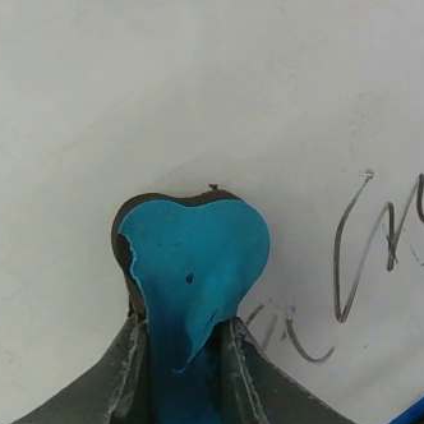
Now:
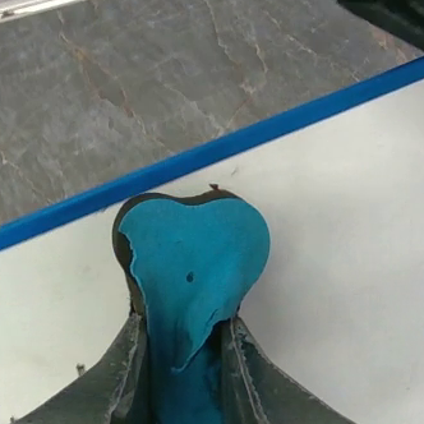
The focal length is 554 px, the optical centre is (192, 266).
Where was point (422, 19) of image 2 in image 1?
moved
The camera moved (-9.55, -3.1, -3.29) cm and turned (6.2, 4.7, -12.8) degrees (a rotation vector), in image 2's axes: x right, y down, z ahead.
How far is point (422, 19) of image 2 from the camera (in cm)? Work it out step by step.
Same point in image 1: it moved, so can't triangulate
Estimated depth ~ 15.2 cm
